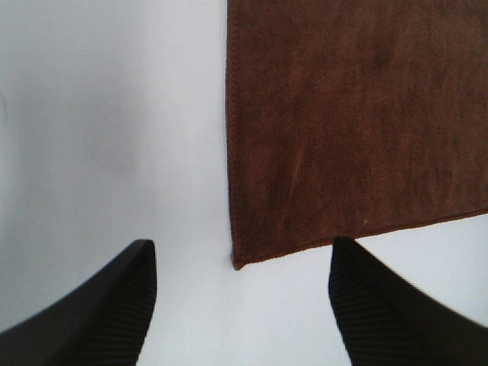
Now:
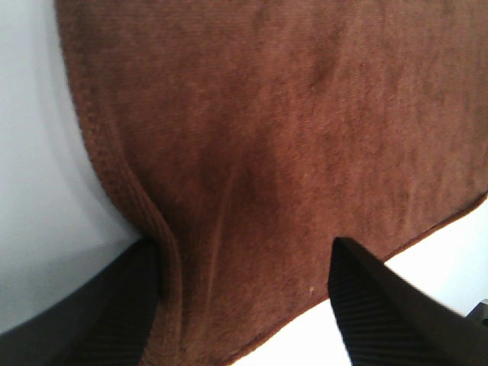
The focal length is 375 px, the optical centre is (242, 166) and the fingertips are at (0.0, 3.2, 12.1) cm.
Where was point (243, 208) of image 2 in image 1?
[319, 141]
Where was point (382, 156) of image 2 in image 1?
[428, 135]
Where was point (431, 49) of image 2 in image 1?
[472, 61]
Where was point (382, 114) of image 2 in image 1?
[428, 103]
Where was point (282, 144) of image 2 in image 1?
[349, 105]
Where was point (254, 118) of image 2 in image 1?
[330, 82]
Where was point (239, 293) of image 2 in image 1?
[312, 202]
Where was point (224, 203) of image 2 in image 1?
[307, 136]
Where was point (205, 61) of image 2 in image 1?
[302, 41]
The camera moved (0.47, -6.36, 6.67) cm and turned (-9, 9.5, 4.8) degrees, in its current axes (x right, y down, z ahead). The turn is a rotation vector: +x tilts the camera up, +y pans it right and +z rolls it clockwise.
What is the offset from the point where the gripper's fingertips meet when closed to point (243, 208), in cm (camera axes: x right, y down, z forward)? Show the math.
In image 1: (319, 141)
Lens distortion: small
With the camera's turn undone = (319, 141) rotated by (9, -9.5, -4.8) degrees = (252, 78)
Parallax in y = 78 - 208 = -130 px
Pixels from centre = 78 - 166 = -88 px
Depth = (focal length · move down - pixels from centre · move ahead) / parallax = (375 · (-6.36) - (-88) · 6.67) / (-130) = (-2385 - (-586.96)) / (-130) = -1798.04 / (-130) = 13.8 cm
Right of the camera = (x - centre x) · depth / focal length = (243 - 242) · 13.8 / 375 = 0.0 cm
Down from the camera = (y - centre y) · depth / focal length = (208 - 166) · 13.8 / 375 = 1.5 cm
From the fingertips = (right, down, depth) - fingertips = (0.0, 1.5, 13.8) - (0.0, 3.2, 12.1) = (0.0, -1.7, 1.7) cm
Would the fingertips close on that exact spot? no
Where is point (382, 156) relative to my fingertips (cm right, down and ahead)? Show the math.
In image 1: (428, 135)
Lens distortion: small
With the camera's turn undone = (428, 135) rotated by (9, -9.5, -4.8) degrees = (354, 66)
Parallax in y = 66 - 156 = -90 px
Pixels from centre = 66 - 166 = -100 px
Depth = (focal length · move down - pixels from centre · move ahead) / parallax = (375 · (-6.36) - (-100) · 6.67) / (-90) = (-2385 - (-667)) / (-90) = -1718 / (-90) = 19.1 cm
Right of the camera = (x - centre x) · depth / focal length = (382 - 242) · 19.1 / 375 = 7.1 cm
Down from the camera = (y - centre y) · depth / focal length = (156 - 166) · 19.1 / 375 = -0.5 cm
From the fingertips = (right, down, depth) - fingertips = (7.1, -0.5, 19.1) - (0.0, 3.2, 12.1) = (7.1, -3.7, 7.0) cm
Would the fingertips close on that exact spot? no
